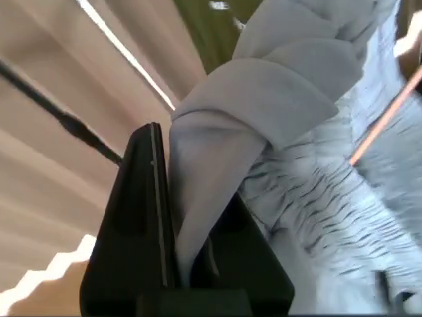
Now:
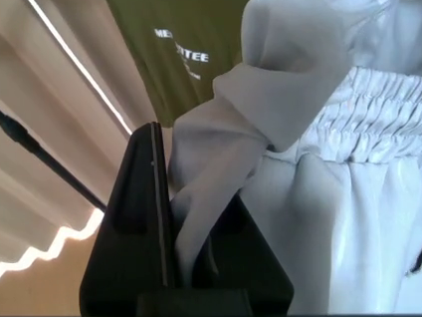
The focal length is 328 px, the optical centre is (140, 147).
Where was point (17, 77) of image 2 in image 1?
[66, 71]
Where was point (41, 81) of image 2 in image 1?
[89, 72]
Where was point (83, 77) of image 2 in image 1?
[130, 63]
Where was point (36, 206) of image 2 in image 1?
[91, 196]
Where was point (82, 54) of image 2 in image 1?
[128, 40]
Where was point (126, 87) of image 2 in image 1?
[174, 69]
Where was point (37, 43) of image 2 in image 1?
[83, 34]
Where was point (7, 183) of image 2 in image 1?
[63, 176]
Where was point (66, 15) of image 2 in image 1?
[110, 2]
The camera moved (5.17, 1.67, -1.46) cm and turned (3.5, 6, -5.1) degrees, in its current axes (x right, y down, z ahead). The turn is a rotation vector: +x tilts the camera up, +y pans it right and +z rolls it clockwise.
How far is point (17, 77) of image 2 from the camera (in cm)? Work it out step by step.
Same point in image 1: (66, 71)
Lens distortion: small
Corrected for the turn = (66, 71) rotated by (-3.5, -6, 5.1) degrees = (37, 82)
Shift in x = 37 - 17 = 20 px
Pixels from centre = 37 - 140 = -103 px
Depth = (focal length * move right - pixels from centre * move ahead) / shift = (328 * 5.17 - (-103) * (-1.46)) / 20 = (1695.76 - 150.38) / 20 = 1545.38 / 20 = 77.3 cm
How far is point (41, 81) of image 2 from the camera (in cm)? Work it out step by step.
Same point in image 1: (89, 72)
Lens distortion: small
Corrected for the turn = (89, 72) rotated by (-3.5, -6, 5.1) degrees = (60, 86)
Shift in x = 60 - 41 = 19 px
Pixels from centre = 60 - 140 = -80 px
Depth = (focal length * move right - pixels from centre * move ahead) / shift = (328 * 5.17 - (-80) * (-1.46)) / 19 = (1695.76 - 116.8) / 19 = 1578.96 / 19 = 83.1 cm
